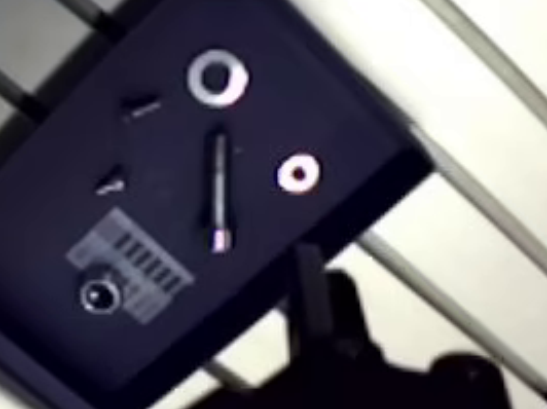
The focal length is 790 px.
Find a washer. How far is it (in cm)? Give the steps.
Location: (219, 56)
Opposite edges: (188, 79), (247, 79)
Span in pixels = 247 - 188 = 59 px
Physical span ≈ 2.5 cm
Depth = focal length * physical span / span in pixels = 790 * 2.5 / 59 = 33.5 cm
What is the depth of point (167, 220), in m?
0.35
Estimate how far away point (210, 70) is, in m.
0.33
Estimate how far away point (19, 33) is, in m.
0.33
